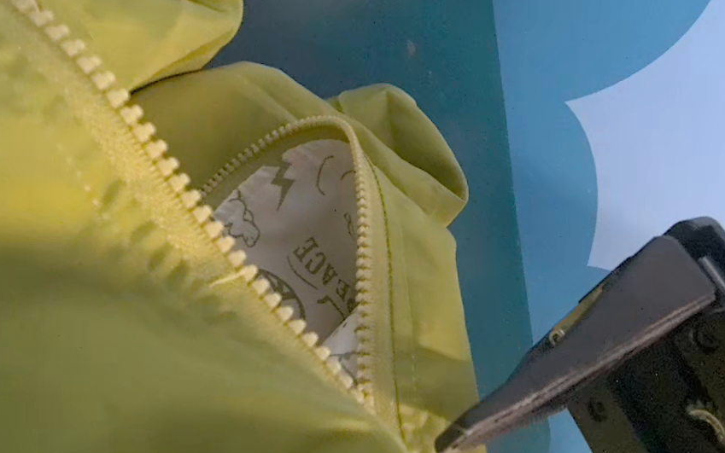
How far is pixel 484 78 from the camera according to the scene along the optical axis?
678mm

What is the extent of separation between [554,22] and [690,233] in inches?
26.55

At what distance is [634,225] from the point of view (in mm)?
709

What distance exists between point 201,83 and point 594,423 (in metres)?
0.188

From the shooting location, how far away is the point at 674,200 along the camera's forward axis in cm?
68.4

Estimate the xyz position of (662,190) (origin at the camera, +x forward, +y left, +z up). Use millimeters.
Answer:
(690, -386, 41)

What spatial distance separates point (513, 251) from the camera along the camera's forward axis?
2.349 feet

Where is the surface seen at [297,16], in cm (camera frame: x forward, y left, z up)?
(35.8, 3.7, 11.9)

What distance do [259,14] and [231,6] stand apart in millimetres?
99

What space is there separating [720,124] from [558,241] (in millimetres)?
243

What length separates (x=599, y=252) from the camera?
0.732 metres

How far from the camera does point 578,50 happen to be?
2.411 feet

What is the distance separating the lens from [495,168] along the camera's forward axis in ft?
2.257

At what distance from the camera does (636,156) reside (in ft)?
2.313

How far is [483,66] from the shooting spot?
68.3 cm

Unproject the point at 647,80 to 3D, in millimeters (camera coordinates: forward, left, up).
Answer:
(694, -368, 173)
